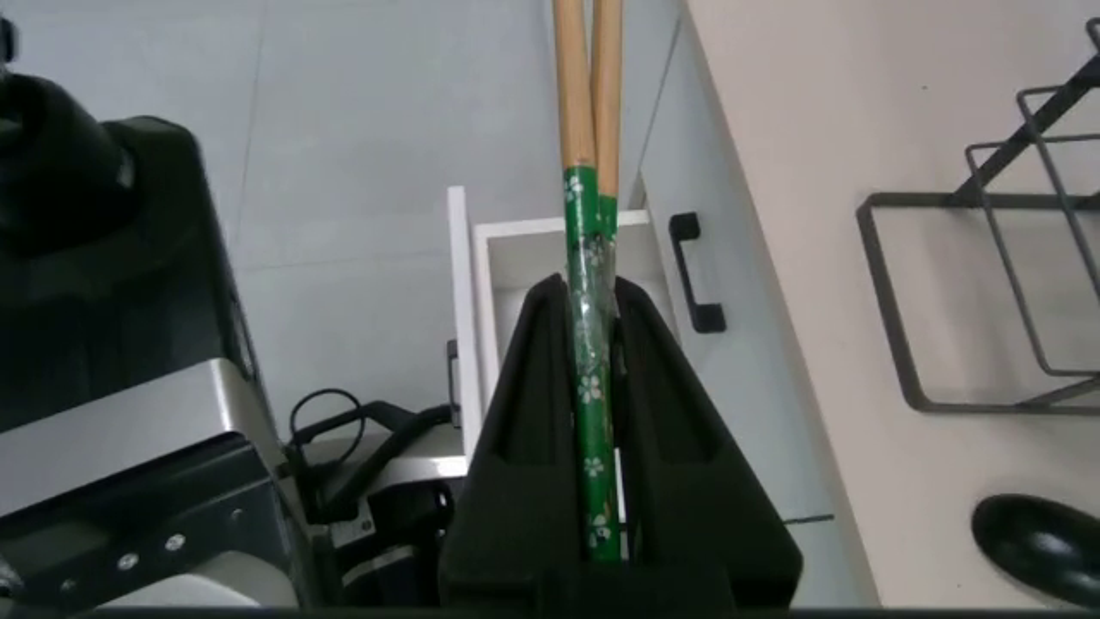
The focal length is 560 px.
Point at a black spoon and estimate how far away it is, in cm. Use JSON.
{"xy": [1040, 542], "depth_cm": 20.2}
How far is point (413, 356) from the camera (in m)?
1.005
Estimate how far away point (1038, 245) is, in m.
0.251
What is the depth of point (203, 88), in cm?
133.8
